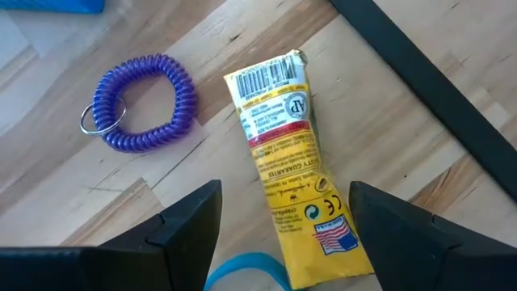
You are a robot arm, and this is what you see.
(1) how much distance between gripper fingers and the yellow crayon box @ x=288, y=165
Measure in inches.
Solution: 0.5 in.
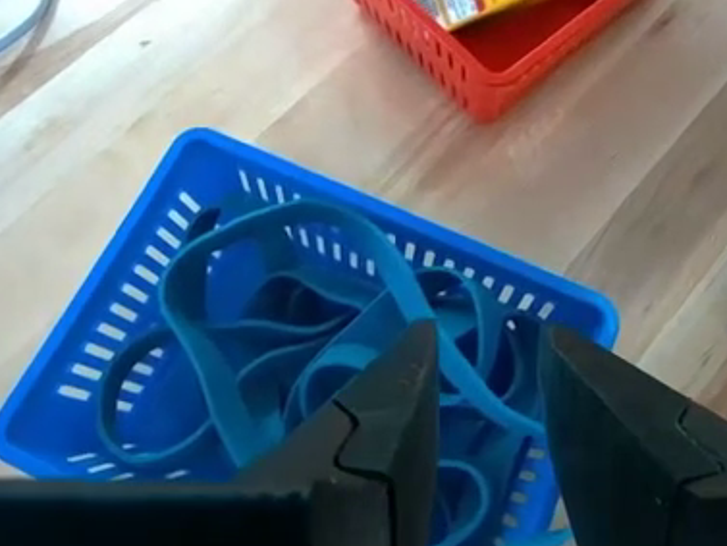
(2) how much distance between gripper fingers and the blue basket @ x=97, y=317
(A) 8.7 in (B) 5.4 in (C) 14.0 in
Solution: (B)
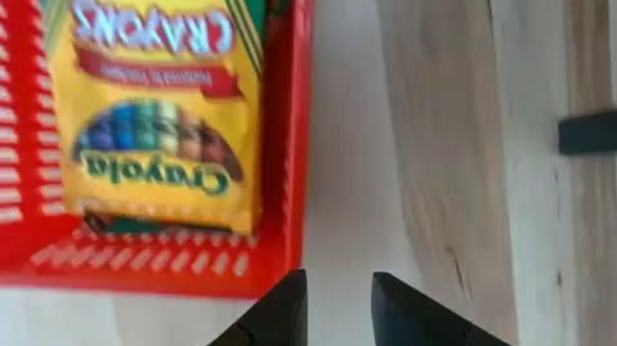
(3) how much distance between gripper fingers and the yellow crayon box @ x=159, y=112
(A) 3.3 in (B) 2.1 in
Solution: (A)
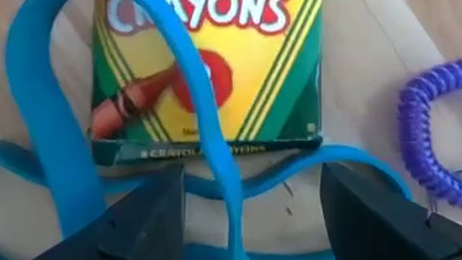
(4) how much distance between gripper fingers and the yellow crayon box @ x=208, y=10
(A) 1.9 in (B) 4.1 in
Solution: (A)
